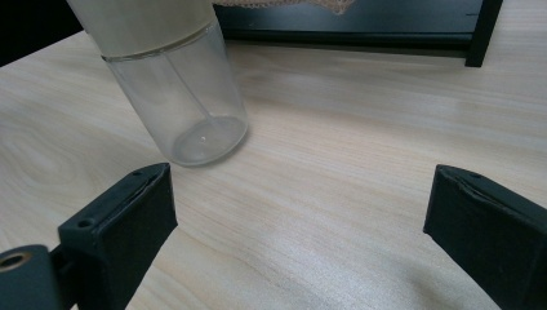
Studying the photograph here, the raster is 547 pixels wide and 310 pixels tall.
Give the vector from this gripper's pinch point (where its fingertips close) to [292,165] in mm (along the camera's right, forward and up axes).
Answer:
(3, 58, 0)

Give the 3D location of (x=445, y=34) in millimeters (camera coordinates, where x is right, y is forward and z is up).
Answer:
(130, 210, 91)

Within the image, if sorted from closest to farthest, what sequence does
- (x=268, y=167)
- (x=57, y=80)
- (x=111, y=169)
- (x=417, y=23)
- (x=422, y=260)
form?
(x=422, y=260) < (x=268, y=167) < (x=111, y=169) < (x=417, y=23) < (x=57, y=80)

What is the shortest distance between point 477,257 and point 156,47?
142 mm

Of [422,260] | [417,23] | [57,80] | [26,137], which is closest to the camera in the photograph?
[422,260]

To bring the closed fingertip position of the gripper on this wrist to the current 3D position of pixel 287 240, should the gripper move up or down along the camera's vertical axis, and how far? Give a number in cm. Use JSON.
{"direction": "down", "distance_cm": 3.5}

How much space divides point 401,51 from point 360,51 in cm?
3.5

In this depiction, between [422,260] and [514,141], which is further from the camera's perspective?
[514,141]

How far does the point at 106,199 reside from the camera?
0.07m

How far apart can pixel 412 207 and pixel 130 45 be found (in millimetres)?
151

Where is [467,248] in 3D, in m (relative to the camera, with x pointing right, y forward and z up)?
(0.054, 0.078, -0.026)

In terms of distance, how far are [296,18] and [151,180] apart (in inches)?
10.75

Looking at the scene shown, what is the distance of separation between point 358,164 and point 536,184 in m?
0.08

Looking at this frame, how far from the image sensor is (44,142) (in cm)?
24.8

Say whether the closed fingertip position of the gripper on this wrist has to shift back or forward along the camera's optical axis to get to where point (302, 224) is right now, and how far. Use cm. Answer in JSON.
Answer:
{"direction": "forward", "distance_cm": 2.9}

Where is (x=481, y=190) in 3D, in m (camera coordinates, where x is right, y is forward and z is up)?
(0.054, 0.072, -0.009)

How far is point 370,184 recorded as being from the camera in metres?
0.15

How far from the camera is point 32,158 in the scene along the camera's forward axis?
0.23 metres

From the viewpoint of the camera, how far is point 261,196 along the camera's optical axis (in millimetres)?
159

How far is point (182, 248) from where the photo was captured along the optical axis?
145mm

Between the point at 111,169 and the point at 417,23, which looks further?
the point at 417,23

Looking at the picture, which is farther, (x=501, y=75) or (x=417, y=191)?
(x=501, y=75)

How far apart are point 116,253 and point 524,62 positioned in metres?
0.27

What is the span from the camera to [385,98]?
199 millimetres

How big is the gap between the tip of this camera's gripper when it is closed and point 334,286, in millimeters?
52

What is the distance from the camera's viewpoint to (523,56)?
202 mm

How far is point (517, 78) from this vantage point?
18.7 cm
